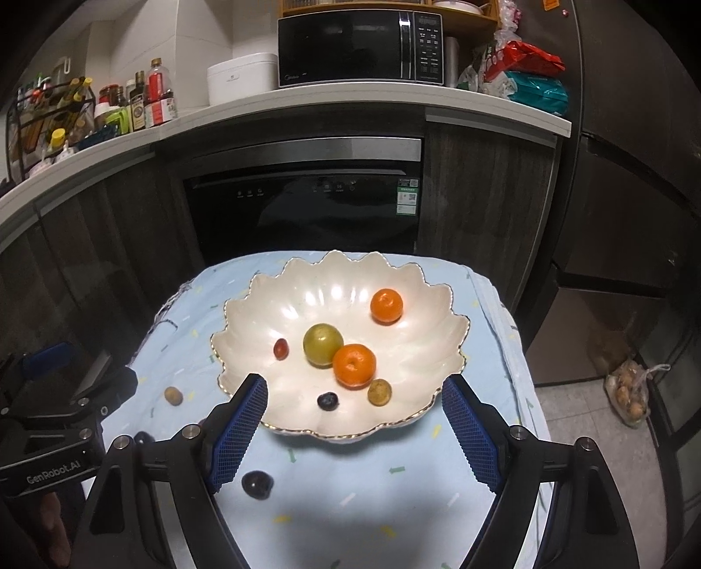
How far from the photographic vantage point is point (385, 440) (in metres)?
0.24

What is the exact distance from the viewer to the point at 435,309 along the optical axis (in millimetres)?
326

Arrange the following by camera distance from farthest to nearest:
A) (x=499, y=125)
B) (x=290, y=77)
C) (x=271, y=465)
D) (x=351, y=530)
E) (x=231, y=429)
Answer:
(x=290, y=77), (x=499, y=125), (x=271, y=465), (x=351, y=530), (x=231, y=429)

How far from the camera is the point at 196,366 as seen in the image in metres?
0.31

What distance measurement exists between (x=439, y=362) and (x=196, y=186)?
663 millimetres

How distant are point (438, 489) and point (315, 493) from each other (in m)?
0.11

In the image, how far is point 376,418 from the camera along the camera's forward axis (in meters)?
0.25

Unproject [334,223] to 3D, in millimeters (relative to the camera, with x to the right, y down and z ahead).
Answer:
(-44, -181, 601)

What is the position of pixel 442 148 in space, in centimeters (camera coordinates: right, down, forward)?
(17.7, -31.1, 46.3)

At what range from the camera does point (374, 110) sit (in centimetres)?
42.8

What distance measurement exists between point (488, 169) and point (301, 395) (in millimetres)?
547

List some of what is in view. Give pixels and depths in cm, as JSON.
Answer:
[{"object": "built-in dishwasher", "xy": [306, 210], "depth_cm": 58.4}]

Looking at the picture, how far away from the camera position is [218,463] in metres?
0.06

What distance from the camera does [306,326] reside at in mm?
367

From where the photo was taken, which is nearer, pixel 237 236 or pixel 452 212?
pixel 452 212

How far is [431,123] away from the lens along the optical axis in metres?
0.43

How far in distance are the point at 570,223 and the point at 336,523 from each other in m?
0.67

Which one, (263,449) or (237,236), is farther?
(237,236)
